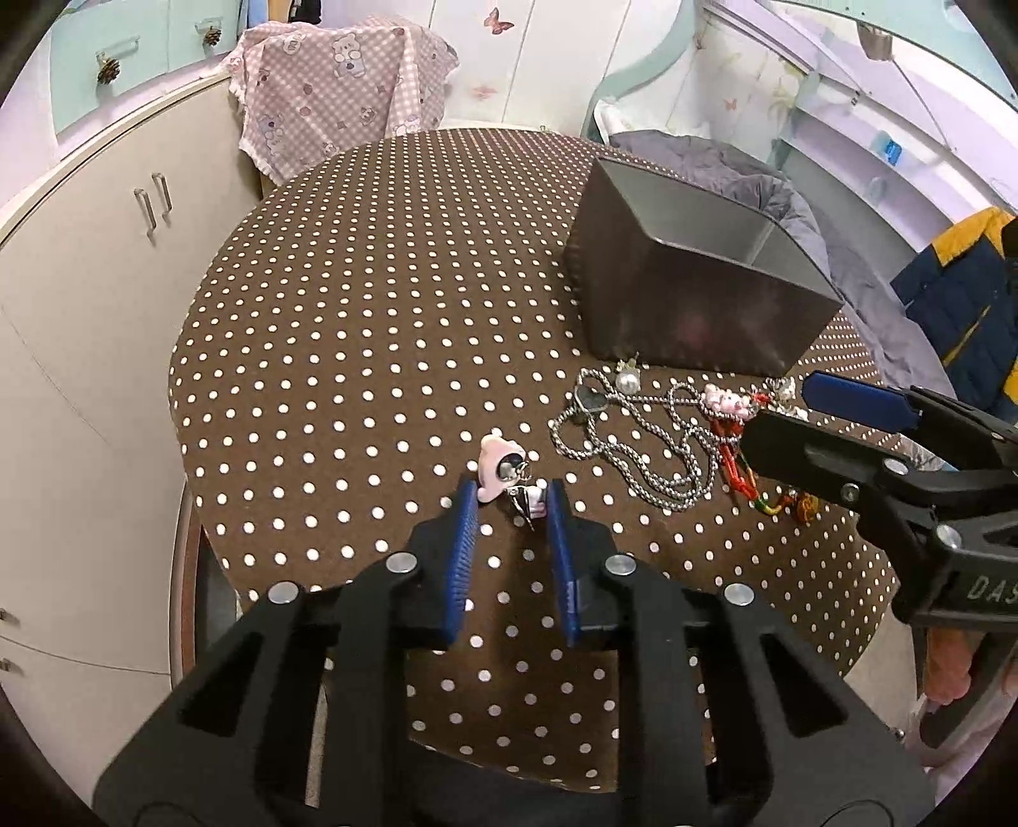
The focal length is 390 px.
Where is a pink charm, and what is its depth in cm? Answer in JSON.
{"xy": [503, 460], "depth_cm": 12.3}
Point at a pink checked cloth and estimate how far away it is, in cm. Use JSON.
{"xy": [316, 93], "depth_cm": 69.0}
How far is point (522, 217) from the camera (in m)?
0.256
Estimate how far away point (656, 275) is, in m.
0.143
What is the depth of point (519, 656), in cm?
10.1
